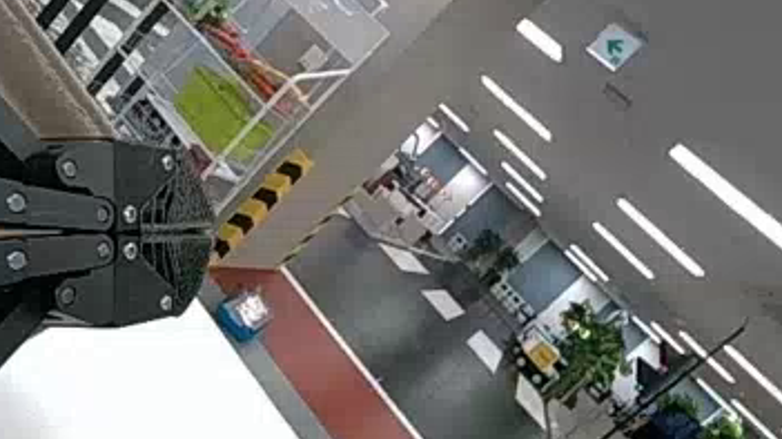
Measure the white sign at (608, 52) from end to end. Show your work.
True span ≈ 23.5 cm
Endpoints: (599, 62), (627, 34)
Span in the image = √((627 - 599)² + (62 - 34)²) = 40 px
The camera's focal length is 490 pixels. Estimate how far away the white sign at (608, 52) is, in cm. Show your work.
Distance from the camera = focal length · true span / span in the image = 490 · 23.5 / 40 = 287.9 cm
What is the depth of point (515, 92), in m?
6.161
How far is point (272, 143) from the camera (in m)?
1.962
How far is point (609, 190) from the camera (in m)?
6.249
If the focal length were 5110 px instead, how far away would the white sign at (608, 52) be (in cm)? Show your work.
Distance from the camera = focal length · true span / span in the image = 5110 · 23.5 / 40 = 3002.1 cm
